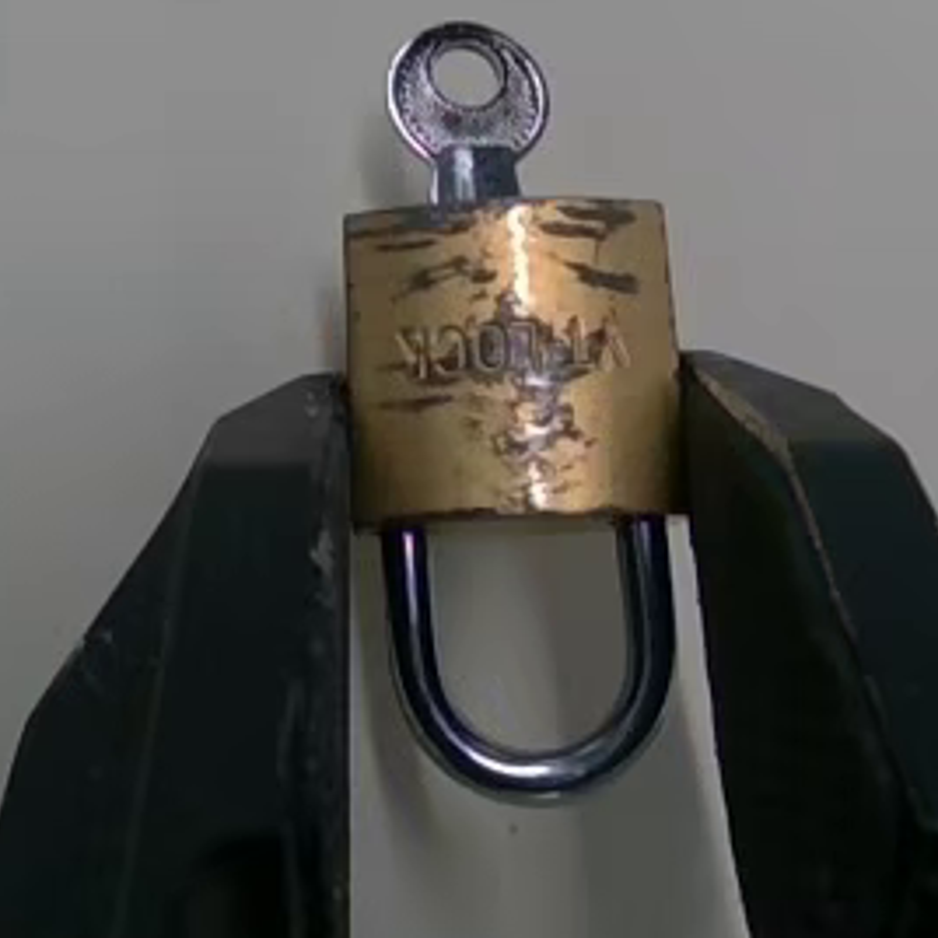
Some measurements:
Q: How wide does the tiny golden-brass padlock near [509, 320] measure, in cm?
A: 2.3
